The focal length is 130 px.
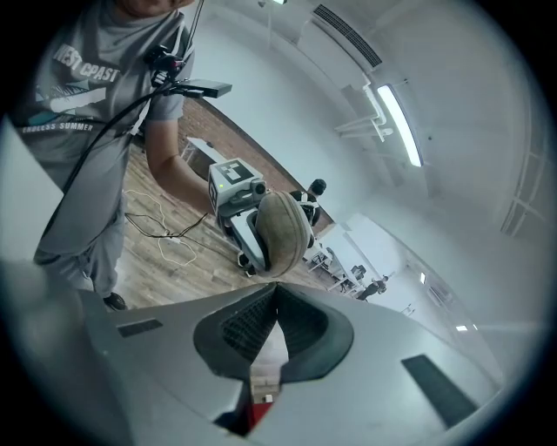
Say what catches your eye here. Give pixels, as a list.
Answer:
- pouch (283, 231)

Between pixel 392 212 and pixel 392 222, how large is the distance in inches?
10.99

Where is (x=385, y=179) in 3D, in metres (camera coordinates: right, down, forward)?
(3.022, -1.104, 3.047)

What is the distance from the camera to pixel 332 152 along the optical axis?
9.490ft

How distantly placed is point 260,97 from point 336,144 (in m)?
2.065

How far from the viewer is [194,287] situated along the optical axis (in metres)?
1.280

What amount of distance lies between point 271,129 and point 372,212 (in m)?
3.353

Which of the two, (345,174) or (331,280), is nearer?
(345,174)

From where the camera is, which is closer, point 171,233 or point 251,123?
point 171,233

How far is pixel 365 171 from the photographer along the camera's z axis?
10.297 feet

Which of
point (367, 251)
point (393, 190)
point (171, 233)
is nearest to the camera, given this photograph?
point (171, 233)

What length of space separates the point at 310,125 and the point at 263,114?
1088 mm

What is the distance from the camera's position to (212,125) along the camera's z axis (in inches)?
96.60

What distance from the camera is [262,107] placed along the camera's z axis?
2355 millimetres

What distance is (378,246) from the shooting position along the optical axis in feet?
14.449

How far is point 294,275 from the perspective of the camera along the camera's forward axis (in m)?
3.160

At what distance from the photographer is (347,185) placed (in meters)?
3.299

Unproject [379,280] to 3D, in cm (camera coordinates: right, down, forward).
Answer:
(459.2, 283.7, 475.5)
